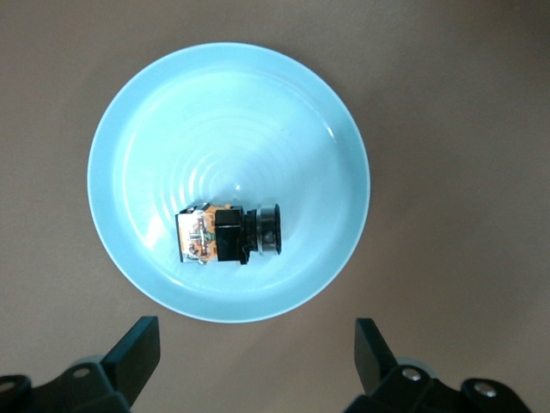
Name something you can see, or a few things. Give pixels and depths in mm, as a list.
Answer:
- orange switch [227, 234]: 212 mm

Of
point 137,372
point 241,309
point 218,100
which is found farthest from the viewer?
point 241,309

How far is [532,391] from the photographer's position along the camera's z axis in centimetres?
28.1

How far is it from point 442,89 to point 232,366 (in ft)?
0.855

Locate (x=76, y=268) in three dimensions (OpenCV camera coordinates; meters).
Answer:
(-0.149, 0.043, 0.246)

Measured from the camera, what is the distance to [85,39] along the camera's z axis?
21.7cm

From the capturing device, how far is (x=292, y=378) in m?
0.270

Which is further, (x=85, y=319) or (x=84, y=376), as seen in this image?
(x=85, y=319)

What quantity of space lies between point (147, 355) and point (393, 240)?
0.607ft

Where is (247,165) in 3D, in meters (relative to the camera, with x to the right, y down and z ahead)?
(-0.021, -0.031, 0.232)

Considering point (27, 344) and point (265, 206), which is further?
point (27, 344)

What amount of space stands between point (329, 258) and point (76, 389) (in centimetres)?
17.3

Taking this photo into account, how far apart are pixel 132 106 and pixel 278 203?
0.116 meters

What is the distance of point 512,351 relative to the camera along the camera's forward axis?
0.897 feet

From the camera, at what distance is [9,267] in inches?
9.57

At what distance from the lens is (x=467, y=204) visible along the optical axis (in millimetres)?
248

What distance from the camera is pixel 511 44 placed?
22.8 cm

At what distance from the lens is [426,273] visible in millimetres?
257
